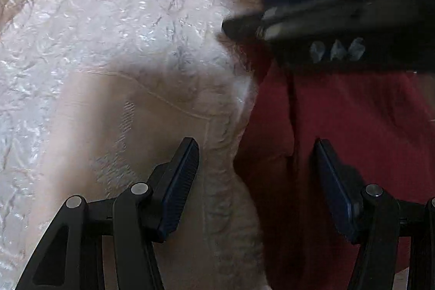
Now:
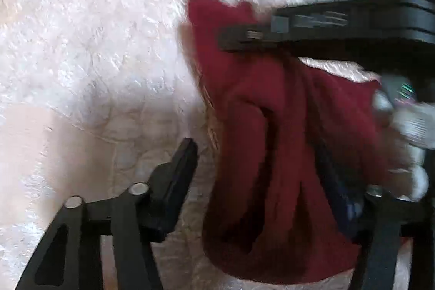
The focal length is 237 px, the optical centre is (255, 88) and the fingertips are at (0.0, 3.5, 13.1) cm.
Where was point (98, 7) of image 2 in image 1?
out of view
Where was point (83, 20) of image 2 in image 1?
out of view
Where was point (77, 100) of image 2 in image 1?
[161, 68]
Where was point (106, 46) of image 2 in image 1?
[188, 13]
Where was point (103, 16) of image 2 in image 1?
out of view
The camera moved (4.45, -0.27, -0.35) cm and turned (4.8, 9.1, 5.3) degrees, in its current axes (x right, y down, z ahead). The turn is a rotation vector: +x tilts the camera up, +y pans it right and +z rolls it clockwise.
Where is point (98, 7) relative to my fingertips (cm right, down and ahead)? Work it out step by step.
Same point in image 1: out of view, so can't triangulate
Depth ~ 19.0 cm
Right of the camera ~ -15.8 cm
Down from the camera ~ -8.1 cm
From the fingertips = (right, down, depth) - fingertips = (-15.8, -8.1, 19.0) - (0.0, 3.5, 13.1) = (-15.8, -11.6, 5.9) cm
Would the fingertips close on that exact spot? no
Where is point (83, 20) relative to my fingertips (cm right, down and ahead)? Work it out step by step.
Same point in image 1: out of view, so can't triangulate
Depth ~ 17.3 cm
Right of the camera ~ -16.2 cm
Down from the camera ~ -6.4 cm
From the fingertips = (right, down, depth) - fingertips = (-16.2, -6.4, 17.3) - (0.0, 3.5, 13.1) = (-16.2, -9.9, 4.2) cm
Would the fingertips close on that exact spot? no
